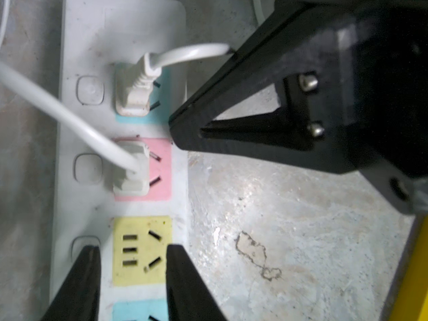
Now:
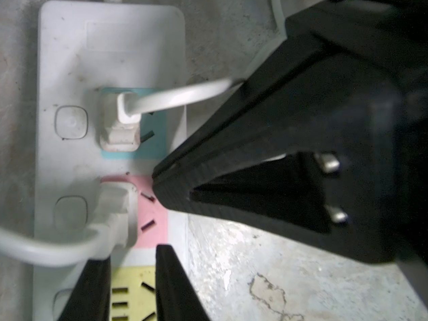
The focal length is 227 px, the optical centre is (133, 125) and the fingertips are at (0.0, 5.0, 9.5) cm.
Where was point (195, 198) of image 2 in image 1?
[206, 136]
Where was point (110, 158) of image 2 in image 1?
[123, 122]
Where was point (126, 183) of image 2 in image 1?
[139, 141]
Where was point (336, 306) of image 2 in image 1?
[308, 262]
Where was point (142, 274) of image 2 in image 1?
[150, 223]
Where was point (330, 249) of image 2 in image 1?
[311, 165]
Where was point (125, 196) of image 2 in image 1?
[138, 152]
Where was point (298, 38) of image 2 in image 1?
[285, 5]
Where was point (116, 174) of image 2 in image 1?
[128, 136]
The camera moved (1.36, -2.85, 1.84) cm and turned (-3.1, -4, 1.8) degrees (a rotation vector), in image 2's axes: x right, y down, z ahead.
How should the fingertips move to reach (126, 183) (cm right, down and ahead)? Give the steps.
In image 1: (139, 141)
Lens distortion: small
Without the rotation = (139, 141) rotated by (3.1, 4, -1.8) degrees = (155, 128)
Shift in y = 128 - 183 = -55 px
Pixels from centre = 128 - 125 = 3 px
Depth = (focal length * move down - pixels from centre * move ahead) / shift = (227 * (-2.85) - 3 * 1.84) / (-55) = (-646.95 - 5.52) / (-55) = -652.47 / (-55) = 11.9 cm
Right of the camera ~ -0.4 cm
Down from the camera ~ 2.8 cm
From the fingertips = (right, down, depth) - fingertips = (-0.4, 2.8, 11.9) - (0.0, 5.0, 9.5) = (-0.4, -2.2, 2.4) cm
Between the fingers? no
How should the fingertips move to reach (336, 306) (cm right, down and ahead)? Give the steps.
In image 1: (308, 262)
Lens distortion: small
Without the rotation = (308, 262) rotated by (3.1, 4, -1.8) degrees = (333, 247)
Shift in y = 247 - 306 = -59 px
Pixels from centre = 247 - 125 = 122 px
Depth = (focal length * move down - pixels from centre * move ahead) / shift = (227 * (-2.85) - 122 * 1.84) / (-59) = (-646.95 - 224.48) / (-59) = -871.43 / (-59) = 14.8 cm
Right of the camera ~ 13.3 cm
Down from the camera ~ 11.1 cm
From the fingertips = (right, down, depth) - fingertips = (13.3, 11.1, 14.8) - (0.0, 5.0, 9.5) = (13.3, 6.1, 5.3) cm
Between the fingers? no
